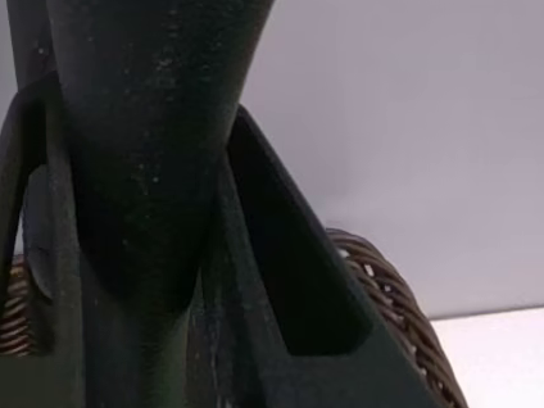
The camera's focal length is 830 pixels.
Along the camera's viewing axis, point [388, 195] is 333 mm out.
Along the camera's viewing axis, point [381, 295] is 319 mm out.
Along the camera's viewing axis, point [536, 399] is 433 mm out.
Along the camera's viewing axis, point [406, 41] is 261 mm out.
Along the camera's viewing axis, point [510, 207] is 364 mm out.
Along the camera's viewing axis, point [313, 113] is 278 mm out.
